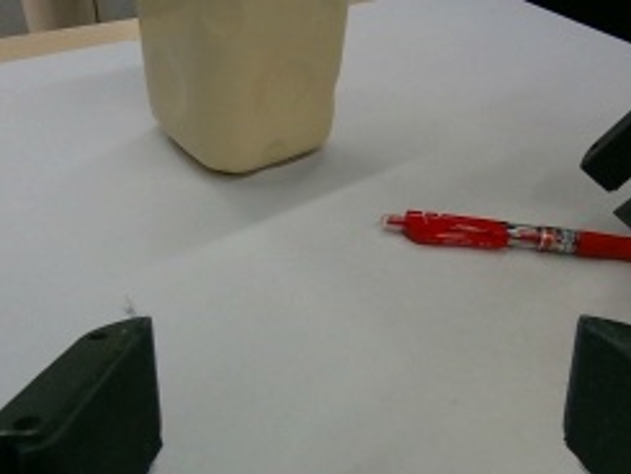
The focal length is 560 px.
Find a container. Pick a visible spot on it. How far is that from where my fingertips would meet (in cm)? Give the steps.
Where the fingertips would meet: at (366, 346), depth ≈ 11.4 cm
Container: at (240, 55), depth ≈ 24.3 cm
Ahead = object depth − fingertip depth = 24.3 − 11.4 = 12.9 cm
Right of the fingertips ≈ -4.4 cm
Down from the fingertips ≈ -11.8 cm
Distance = √(ahead² + right² + down²) = √(12.9² + (-4.4)² + (-11.8)²) = 18.0 cm
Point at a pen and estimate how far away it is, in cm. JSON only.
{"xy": [431, 227], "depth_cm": 26.8}
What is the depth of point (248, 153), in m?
0.281
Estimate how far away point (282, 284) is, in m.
0.241
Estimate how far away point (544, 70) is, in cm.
45.0
